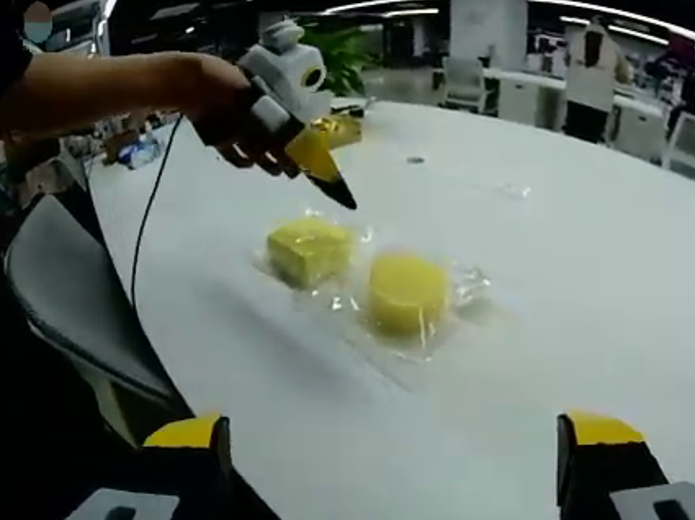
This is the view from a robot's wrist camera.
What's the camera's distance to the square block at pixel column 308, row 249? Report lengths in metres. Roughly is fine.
Somewhere near 0.38 m.

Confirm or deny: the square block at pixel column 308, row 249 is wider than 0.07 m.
yes

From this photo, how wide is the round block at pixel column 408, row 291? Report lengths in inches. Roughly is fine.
The round block at pixel column 408, row 291: about 3 in.

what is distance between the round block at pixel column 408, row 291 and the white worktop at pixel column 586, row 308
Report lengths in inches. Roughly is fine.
My estimate is 8 in.

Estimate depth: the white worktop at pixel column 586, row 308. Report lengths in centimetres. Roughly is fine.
It's roughly 34 cm from the lens.

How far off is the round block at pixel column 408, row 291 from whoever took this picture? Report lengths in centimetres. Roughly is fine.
Roughly 32 cm from the viewpoint.

